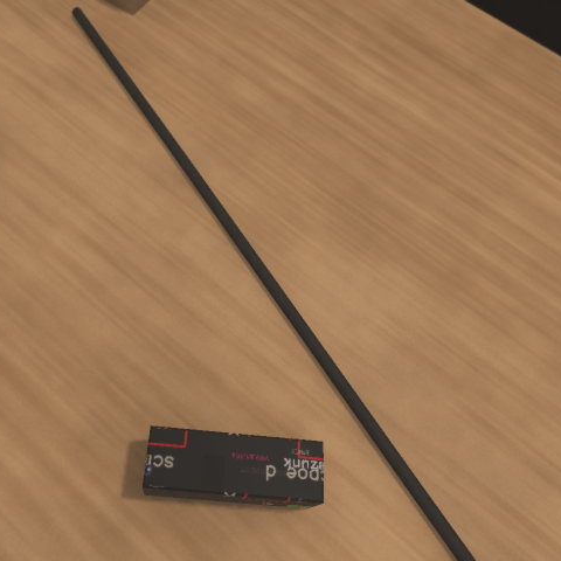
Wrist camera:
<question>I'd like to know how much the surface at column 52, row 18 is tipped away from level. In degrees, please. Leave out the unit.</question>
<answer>0</answer>
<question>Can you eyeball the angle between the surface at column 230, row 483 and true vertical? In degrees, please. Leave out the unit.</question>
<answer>90</answer>
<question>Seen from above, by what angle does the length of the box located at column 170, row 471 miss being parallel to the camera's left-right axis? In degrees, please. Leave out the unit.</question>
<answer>2</answer>
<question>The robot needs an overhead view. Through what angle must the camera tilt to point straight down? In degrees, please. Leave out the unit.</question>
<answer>29</answer>
